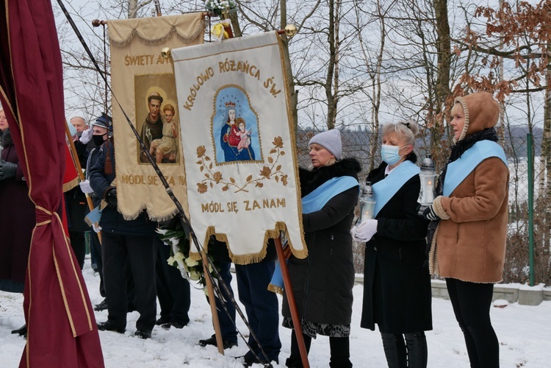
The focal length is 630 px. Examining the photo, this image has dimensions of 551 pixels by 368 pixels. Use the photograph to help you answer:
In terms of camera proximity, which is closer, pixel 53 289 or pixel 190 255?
pixel 53 289

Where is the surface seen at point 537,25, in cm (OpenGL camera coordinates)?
(294, 178, -709)

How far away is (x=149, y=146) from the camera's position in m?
5.17

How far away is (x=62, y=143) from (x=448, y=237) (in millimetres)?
2383

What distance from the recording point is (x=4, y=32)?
11.7 feet

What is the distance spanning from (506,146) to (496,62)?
98.4 inches

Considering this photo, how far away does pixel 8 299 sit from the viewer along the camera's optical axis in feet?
22.9

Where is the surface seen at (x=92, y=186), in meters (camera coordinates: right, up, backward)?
(-1.61, -0.02, -5.57)

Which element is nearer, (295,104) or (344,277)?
(344,277)

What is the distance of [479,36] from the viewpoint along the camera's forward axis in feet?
27.1

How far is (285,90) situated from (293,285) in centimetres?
137

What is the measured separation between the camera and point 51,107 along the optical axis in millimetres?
3574

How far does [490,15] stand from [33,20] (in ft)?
18.3

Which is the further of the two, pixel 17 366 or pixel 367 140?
pixel 367 140

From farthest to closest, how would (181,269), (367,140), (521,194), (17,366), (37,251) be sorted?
(367,140) > (521,194) > (181,269) > (17,366) > (37,251)

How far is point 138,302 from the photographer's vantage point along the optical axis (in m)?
5.42

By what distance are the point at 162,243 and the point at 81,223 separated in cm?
88

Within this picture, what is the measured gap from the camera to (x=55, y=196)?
11.8 ft

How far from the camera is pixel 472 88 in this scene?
24.8 feet

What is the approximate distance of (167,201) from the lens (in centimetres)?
518

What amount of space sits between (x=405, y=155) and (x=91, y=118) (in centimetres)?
1378

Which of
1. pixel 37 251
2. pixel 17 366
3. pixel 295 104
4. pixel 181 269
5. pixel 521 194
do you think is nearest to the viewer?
pixel 37 251

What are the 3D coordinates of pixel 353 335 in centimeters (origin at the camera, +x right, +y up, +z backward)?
(74, -144, -598)
